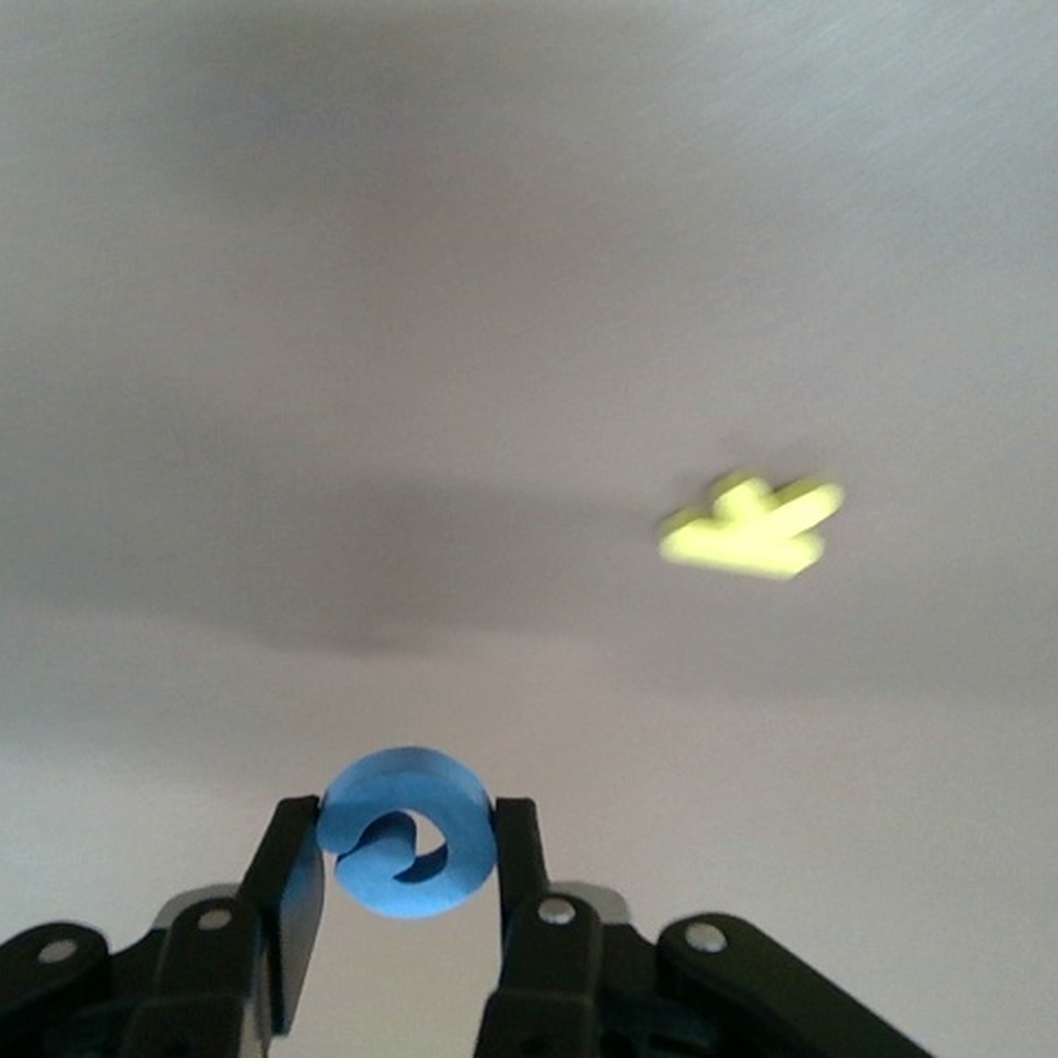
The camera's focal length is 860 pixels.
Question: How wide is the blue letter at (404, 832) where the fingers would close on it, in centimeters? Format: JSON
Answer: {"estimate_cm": 2.9}

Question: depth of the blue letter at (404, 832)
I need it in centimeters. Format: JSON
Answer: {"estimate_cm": 14.5}

